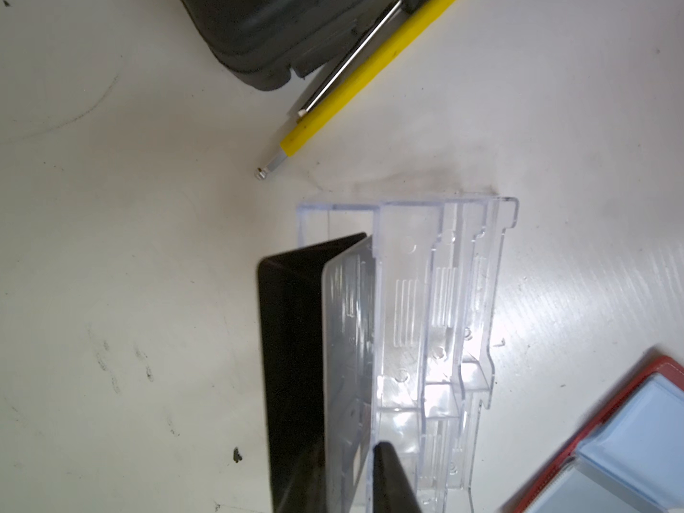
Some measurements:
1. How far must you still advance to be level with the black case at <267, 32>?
Something like 2.9 in.
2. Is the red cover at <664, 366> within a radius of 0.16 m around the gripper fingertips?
no
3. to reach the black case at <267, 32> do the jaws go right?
no
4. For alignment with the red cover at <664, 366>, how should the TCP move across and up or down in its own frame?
It's 8.0 in right and 2.1 in down in the gripper's frame.
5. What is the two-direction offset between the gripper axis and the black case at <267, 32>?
Shift 1.2 in left and 4.3 in up.
